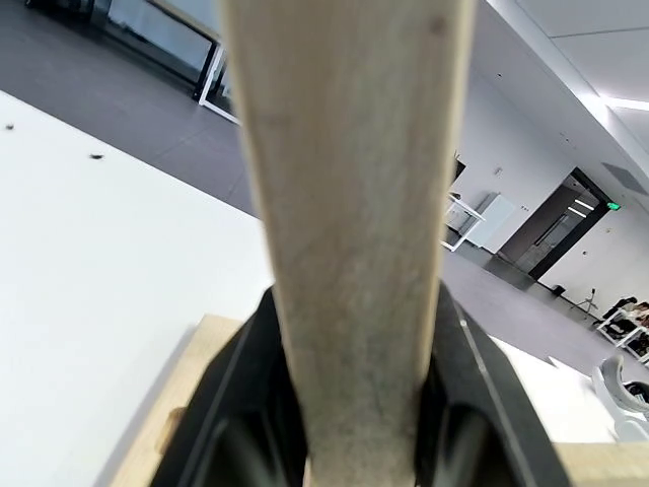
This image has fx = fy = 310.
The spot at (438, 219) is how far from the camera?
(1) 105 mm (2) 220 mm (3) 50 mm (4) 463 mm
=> (3)
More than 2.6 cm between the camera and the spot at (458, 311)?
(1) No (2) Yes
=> (2)
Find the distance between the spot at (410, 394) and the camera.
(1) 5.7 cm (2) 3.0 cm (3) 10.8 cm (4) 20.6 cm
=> (1)
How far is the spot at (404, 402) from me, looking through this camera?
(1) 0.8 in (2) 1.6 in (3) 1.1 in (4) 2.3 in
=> (4)
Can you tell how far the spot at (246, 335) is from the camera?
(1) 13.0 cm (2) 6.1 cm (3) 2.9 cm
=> (2)
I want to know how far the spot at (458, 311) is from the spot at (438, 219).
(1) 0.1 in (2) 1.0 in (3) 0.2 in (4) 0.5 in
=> (2)
